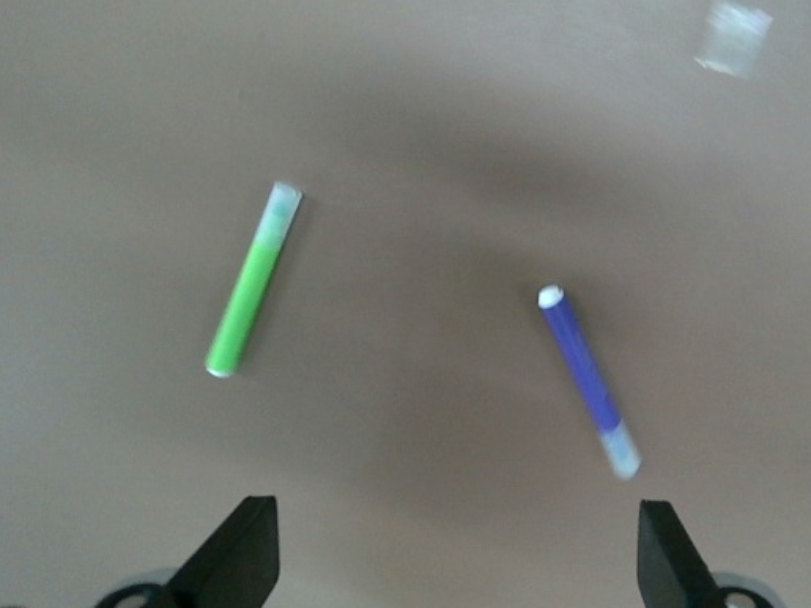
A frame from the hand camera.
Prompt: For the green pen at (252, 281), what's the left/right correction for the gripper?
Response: left 13.6 cm

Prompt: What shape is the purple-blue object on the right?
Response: A slim cylinder.

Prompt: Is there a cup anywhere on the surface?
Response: No, there isn't.

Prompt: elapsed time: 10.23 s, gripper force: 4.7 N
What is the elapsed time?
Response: 10.23 s

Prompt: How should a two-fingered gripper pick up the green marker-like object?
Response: Grip it gently across its narrow sides.

